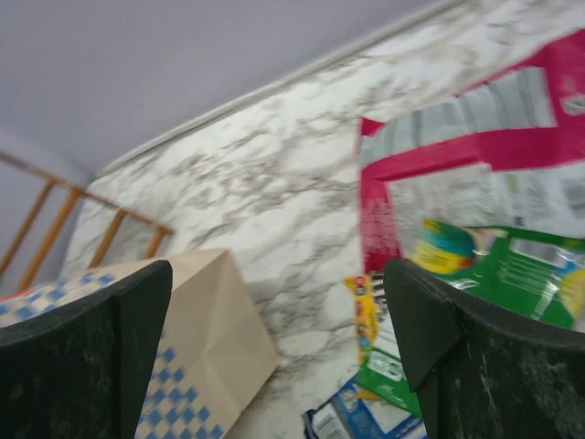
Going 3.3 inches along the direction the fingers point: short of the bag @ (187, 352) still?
Nope
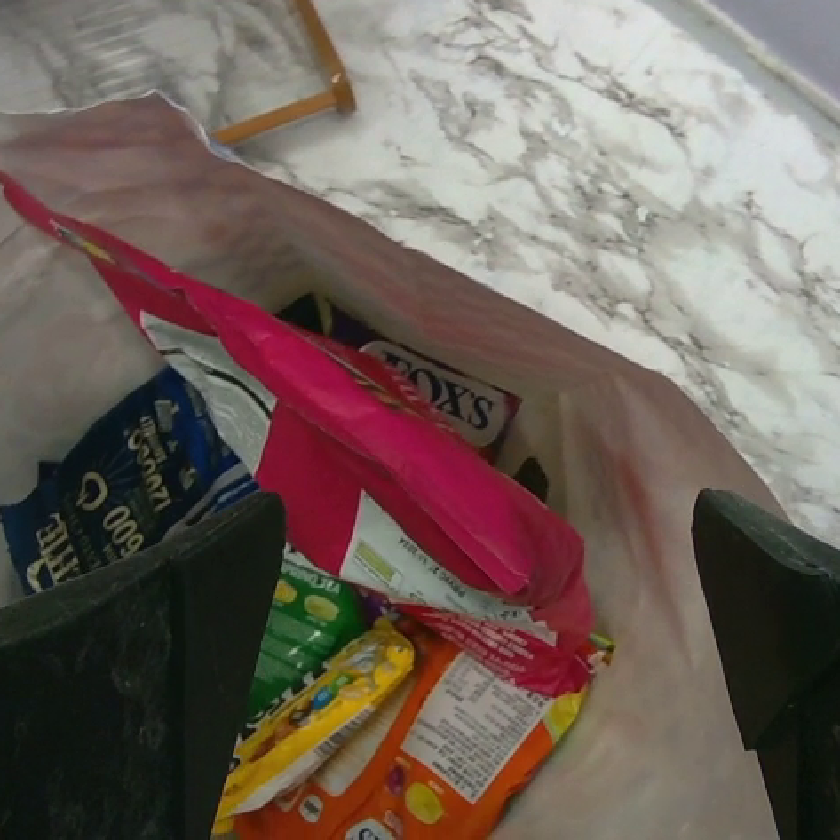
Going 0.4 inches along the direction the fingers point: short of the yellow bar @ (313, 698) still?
Yep
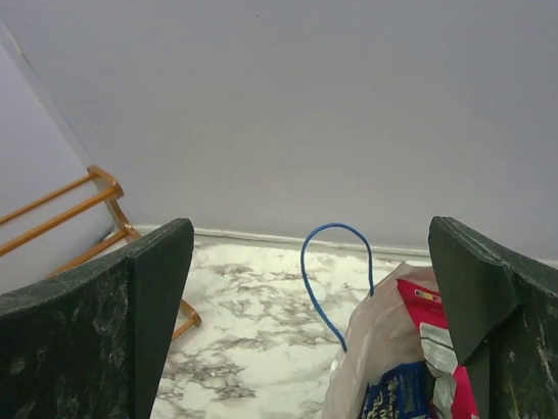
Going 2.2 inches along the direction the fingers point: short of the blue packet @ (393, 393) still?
Nope
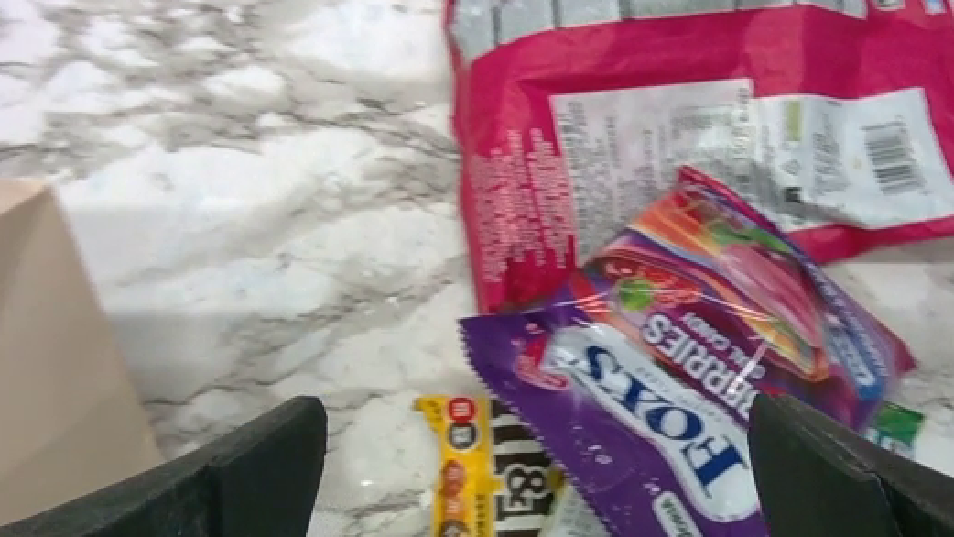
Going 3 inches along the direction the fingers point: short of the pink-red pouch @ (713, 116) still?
Yep
